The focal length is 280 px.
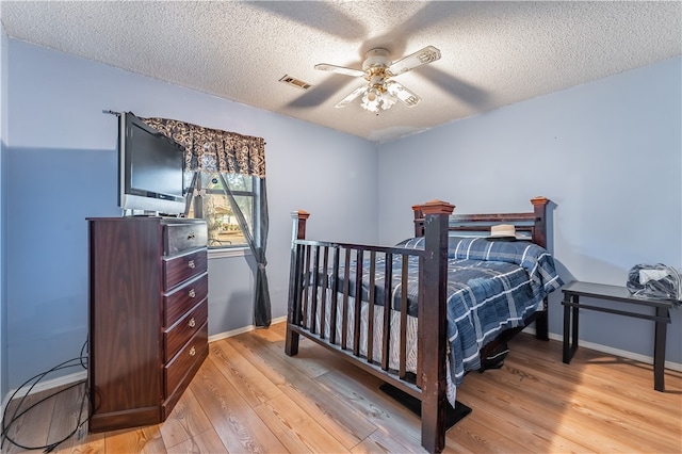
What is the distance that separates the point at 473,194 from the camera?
3.20 meters

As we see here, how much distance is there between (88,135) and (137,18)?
0.94 meters

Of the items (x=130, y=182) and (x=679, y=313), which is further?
(x=679, y=313)

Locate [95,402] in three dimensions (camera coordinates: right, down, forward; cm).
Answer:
(-131, 93, 146)

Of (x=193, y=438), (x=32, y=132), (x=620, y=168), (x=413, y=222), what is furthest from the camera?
(x=413, y=222)

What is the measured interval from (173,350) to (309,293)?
95 cm

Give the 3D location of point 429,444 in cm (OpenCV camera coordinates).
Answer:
(43, 105, 133)

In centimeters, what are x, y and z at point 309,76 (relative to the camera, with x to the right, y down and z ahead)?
(-26, -124, 226)

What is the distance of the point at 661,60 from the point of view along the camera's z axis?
2084 millimetres

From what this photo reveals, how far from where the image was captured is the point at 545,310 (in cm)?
260

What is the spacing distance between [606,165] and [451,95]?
145cm

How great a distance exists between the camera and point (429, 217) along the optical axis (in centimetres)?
131

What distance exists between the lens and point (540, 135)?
2.70 metres

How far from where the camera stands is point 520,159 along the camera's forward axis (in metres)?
2.84

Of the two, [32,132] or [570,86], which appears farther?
[570,86]

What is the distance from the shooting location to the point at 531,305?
215 cm

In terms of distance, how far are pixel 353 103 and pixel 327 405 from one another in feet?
8.58

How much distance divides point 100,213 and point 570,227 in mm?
3922

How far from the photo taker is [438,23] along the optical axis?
1.67 metres

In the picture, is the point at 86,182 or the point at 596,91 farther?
the point at 596,91

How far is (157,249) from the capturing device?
1522 millimetres

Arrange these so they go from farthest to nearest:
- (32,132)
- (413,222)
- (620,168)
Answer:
(413,222) > (620,168) > (32,132)

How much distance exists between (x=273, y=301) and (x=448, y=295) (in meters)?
2.10
